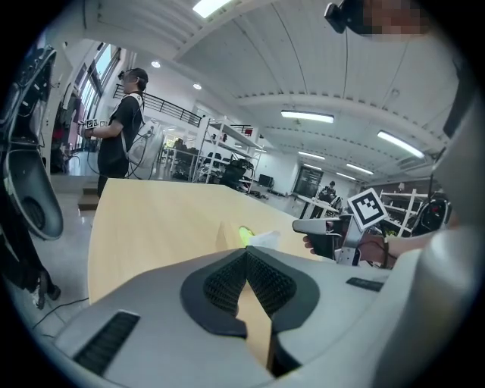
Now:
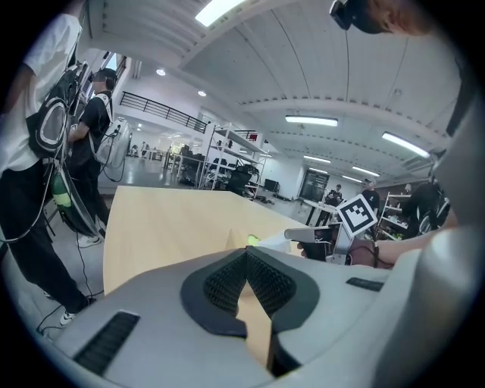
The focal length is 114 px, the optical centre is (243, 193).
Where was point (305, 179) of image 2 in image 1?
[299, 175]
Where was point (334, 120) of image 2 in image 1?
[330, 116]
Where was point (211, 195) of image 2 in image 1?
[206, 189]
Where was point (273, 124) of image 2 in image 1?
[269, 119]
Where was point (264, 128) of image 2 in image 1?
[259, 123]
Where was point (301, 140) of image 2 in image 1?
[297, 136]
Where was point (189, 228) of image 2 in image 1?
[182, 222]
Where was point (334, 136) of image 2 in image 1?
[329, 132]
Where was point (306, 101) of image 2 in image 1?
[303, 96]
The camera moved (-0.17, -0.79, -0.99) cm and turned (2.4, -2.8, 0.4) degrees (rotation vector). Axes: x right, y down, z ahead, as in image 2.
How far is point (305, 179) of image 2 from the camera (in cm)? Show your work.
In image 1: (299, 175)
Lens distortion: small
Without the rotation = (299, 175) rotated by (-2.4, 2.8, -0.4) degrees = (306, 179)
Disparity in x = 306 - 305 = 1 px, too small to triangulate
Estimated depth ≈ 539.7 cm
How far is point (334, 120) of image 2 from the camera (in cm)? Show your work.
In image 1: (330, 116)
Lens distortion: too large to triangulate
Estimated depth ≈ 165.4 cm
